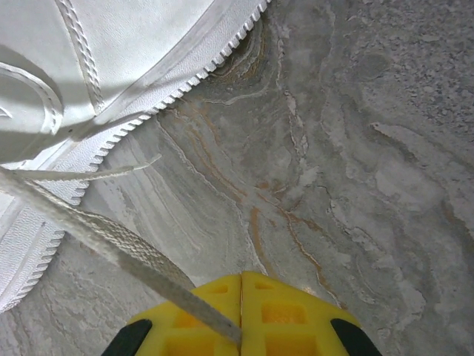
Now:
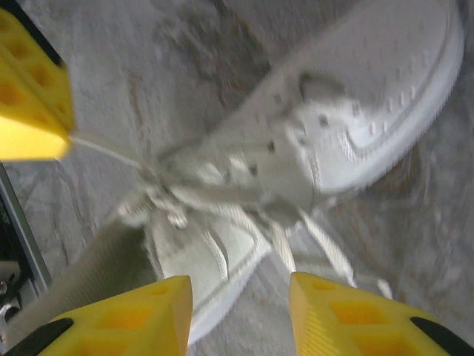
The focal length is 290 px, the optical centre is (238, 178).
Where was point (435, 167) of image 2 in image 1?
[288, 43]
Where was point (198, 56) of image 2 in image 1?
out of view
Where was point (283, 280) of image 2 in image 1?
[115, 217]
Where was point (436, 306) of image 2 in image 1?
[290, 219]
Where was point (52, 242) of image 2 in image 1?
out of view
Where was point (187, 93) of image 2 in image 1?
out of view
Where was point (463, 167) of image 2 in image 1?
[319, 39]
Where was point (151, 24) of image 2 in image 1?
out of view
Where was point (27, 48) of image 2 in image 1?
out of view
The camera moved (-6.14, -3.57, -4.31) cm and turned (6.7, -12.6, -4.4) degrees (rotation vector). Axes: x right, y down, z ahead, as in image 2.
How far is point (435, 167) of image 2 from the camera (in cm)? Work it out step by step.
Match in image 1: (288, 43)
Lens distortion: small
Corrected for the turn = (288, 43) rotated by (-6.7, 12.6, 4.4) degrees = (363, 82)
Disparity in y = 82 - 167 = -85 px
Pixels from centre = 82 - 178 = -96 px
Depth = (focal length · move down - pixels from centre · move ahead) / disparity = (290 · (-3.57) - (-96) · (-4.31)) / (-85) = (-1035.3 - 413.76) / (-85) = -1449.06 / (-85) = 17.0 cm
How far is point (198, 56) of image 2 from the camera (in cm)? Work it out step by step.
Match in image 1: out of view, so can't triangulate
Depth by eye ≈ 26.7 cm
